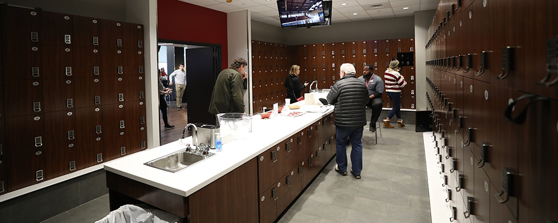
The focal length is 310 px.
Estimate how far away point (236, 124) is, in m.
3.020
